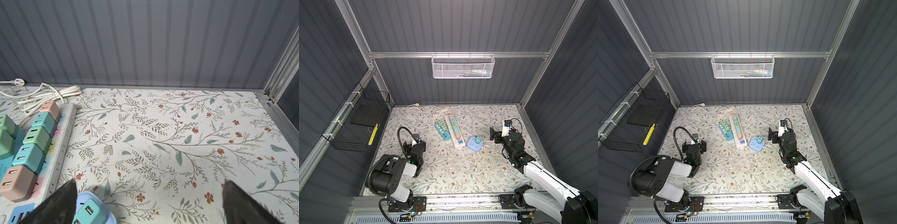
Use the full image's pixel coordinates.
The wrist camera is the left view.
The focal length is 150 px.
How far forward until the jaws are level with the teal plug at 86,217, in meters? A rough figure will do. 0.05 m from the fingertips.
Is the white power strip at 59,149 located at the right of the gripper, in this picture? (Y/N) N
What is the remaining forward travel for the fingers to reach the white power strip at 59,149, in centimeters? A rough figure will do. Something like 19 cm.
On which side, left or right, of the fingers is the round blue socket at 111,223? Easy: left.
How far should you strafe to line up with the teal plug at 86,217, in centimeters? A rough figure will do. About 8 cm to the left, I think.
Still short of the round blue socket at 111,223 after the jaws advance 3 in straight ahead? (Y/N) N
